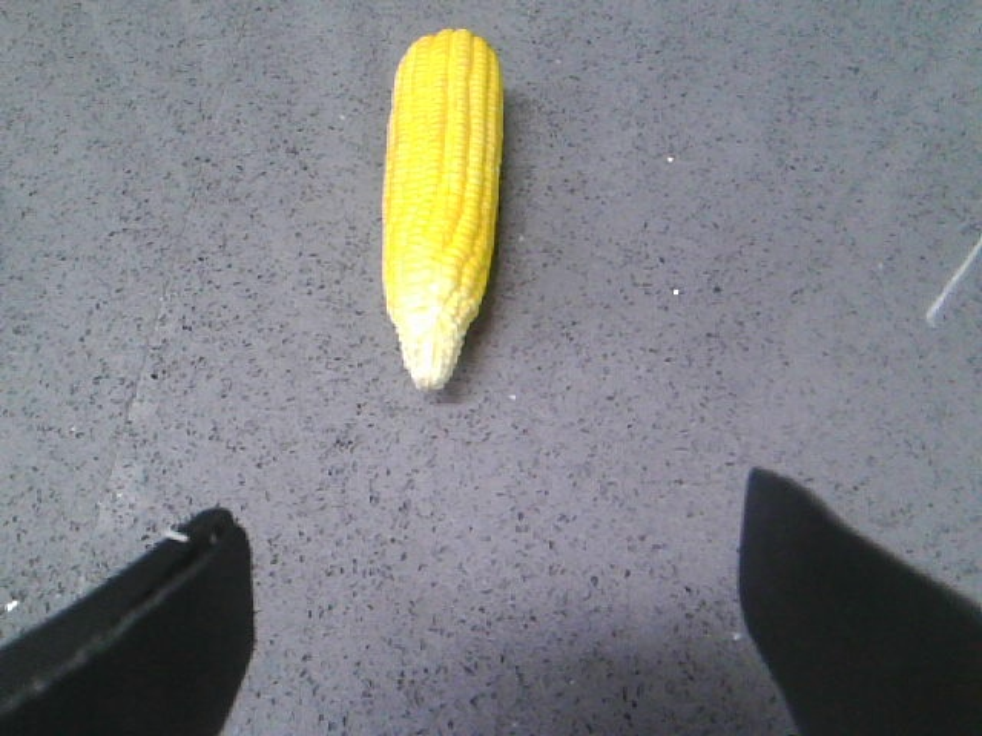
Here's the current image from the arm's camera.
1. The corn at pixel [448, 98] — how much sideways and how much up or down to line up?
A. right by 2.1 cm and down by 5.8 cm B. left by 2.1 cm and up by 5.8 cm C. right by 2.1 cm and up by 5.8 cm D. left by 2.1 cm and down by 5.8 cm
B.
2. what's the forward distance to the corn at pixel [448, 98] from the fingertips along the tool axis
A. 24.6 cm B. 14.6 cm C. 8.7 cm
A.
